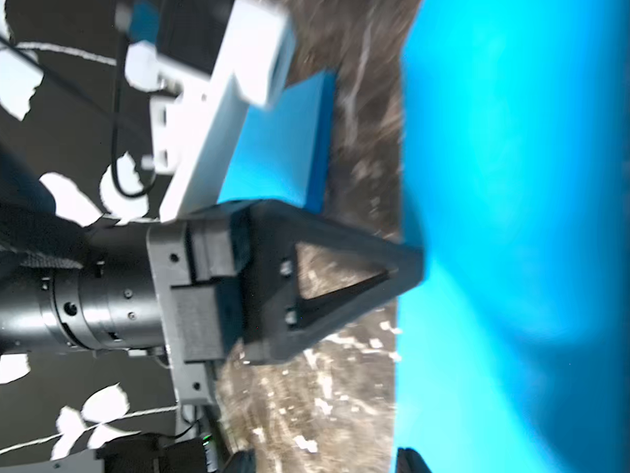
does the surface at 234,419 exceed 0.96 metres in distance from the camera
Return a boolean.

False

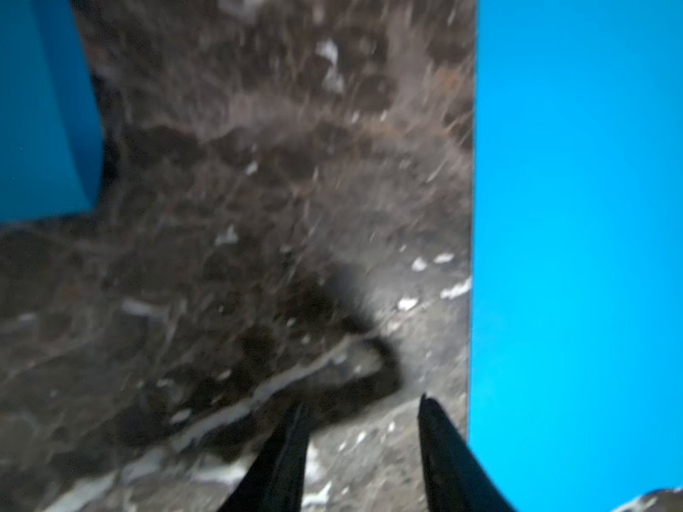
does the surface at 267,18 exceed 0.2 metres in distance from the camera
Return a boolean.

False

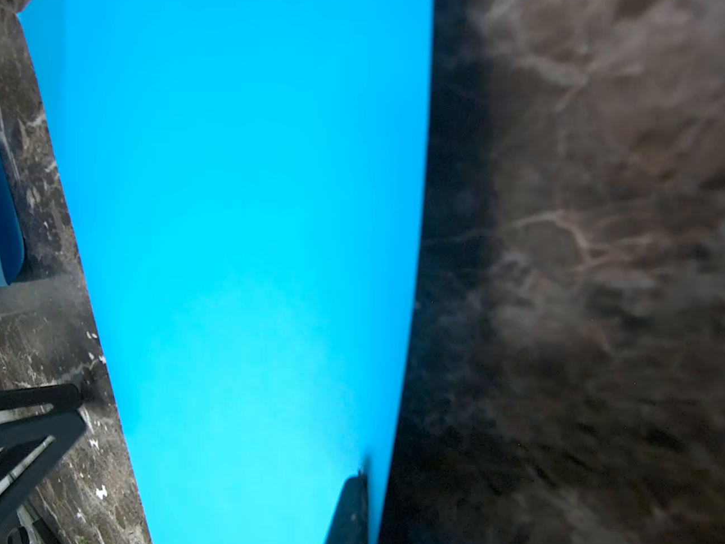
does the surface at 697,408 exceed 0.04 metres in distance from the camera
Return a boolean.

True

